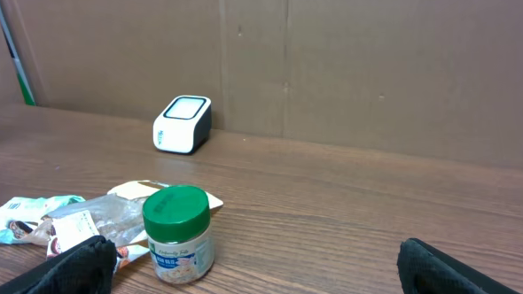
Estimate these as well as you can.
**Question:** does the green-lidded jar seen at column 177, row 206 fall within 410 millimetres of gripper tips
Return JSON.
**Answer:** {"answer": true}

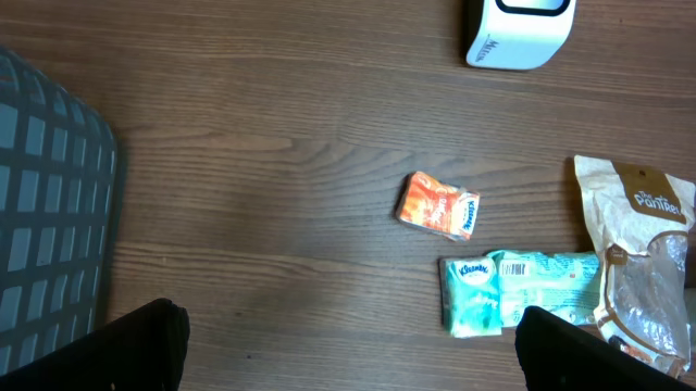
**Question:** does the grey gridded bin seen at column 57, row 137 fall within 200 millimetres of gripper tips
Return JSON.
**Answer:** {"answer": false}

